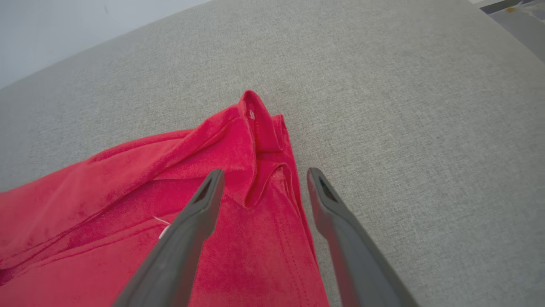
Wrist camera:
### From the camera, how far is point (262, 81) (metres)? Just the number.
0.198

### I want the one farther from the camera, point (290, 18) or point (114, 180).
point (290, 18)

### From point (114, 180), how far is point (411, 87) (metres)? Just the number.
0.260

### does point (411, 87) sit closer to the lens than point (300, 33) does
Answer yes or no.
Yes

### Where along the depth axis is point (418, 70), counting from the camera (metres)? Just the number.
0.180

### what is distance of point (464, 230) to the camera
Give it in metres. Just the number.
0.132

